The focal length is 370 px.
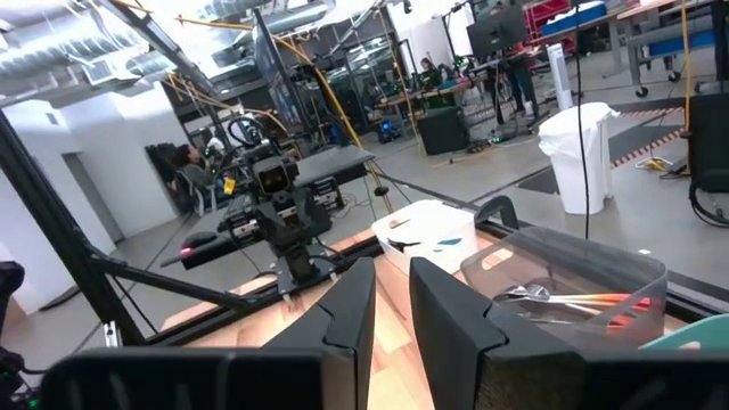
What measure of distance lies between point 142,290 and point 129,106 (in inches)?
178.62

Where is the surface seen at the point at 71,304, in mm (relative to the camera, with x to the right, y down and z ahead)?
(-3259, 1098, 4110)

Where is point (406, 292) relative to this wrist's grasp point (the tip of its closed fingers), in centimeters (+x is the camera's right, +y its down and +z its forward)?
(6.7, 13.0, 53.4)

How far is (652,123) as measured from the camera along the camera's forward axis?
133.25 inches

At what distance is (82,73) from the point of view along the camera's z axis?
14.057ft

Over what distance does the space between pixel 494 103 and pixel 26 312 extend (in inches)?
233.46

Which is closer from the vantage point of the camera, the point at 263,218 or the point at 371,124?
the point at 263,218

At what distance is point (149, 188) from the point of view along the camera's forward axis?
517.3 cm

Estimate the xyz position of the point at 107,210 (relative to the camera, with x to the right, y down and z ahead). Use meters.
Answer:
(-3.560, 0.044, 5.145)

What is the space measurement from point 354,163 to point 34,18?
4.17 metres

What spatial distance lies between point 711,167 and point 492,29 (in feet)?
9.37

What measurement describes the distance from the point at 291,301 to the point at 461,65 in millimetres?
4828

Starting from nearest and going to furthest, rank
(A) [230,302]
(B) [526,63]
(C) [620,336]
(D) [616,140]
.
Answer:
(C) [620,336] < (A) [230,302] < (D) [616,140] < (B) [526,63]

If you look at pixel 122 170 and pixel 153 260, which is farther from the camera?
pixel 122 170

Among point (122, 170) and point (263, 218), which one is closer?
point (263, 218)

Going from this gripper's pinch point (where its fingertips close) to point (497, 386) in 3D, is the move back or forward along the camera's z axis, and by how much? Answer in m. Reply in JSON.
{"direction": "back", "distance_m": 0.053}

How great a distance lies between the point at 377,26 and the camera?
5213mm

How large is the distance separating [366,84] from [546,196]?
336.6cm

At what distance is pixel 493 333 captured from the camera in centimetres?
6.4

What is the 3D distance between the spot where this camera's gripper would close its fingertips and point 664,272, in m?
0.38

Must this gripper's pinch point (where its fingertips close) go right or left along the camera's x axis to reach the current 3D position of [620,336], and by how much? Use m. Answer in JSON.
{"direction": "right", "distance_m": 0.239}

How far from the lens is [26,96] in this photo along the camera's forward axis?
4123 millimetres

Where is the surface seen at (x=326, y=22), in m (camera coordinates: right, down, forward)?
(-0.473, -2.507, 4.990)

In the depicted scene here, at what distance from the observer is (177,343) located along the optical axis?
735 millimetres

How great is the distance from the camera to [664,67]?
14.245 feet

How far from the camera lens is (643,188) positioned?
237.6cm

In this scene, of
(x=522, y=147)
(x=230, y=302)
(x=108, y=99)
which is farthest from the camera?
(x=108, y=99)
